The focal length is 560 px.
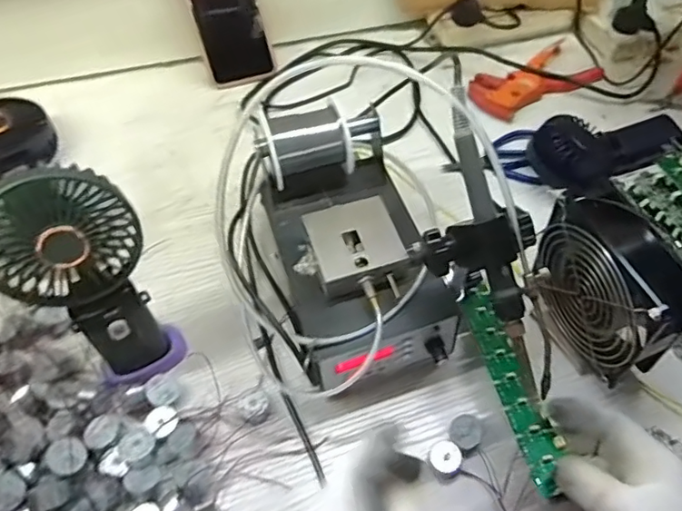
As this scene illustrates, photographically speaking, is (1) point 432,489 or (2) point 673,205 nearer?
(1) point 432,489

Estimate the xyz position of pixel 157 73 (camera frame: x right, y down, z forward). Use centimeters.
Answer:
(-20.2, -20.4, 65.2)

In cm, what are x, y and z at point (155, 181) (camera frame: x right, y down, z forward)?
(-18.4, -7.4, 58.8)

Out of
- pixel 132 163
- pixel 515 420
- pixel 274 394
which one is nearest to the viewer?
pixel 515 420

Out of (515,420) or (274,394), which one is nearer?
(515,420)

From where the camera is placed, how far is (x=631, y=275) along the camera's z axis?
34.2cm

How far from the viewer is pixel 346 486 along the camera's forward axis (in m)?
0.280

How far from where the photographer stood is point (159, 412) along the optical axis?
428 millimetres

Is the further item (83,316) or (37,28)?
(37,28)

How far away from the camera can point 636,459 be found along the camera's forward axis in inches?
13.17

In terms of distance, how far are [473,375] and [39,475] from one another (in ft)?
1.022

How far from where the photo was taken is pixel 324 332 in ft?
1.366

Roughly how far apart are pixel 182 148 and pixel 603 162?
0.430m

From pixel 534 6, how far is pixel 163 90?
0.482m

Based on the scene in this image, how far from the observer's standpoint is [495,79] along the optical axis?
626 mm

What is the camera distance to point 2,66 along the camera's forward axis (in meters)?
0.618

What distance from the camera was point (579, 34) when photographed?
0.697m

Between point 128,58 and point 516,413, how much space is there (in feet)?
1.787

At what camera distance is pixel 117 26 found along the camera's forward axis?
0.620 metres

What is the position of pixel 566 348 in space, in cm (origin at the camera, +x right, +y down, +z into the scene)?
(18.6, 7.7, 44.1)

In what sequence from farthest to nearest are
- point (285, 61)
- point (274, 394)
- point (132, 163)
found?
point (285, 61) → point (132, 163) → point (274, 394)

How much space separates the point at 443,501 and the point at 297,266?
199mm

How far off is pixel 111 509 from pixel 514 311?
0.965 ft
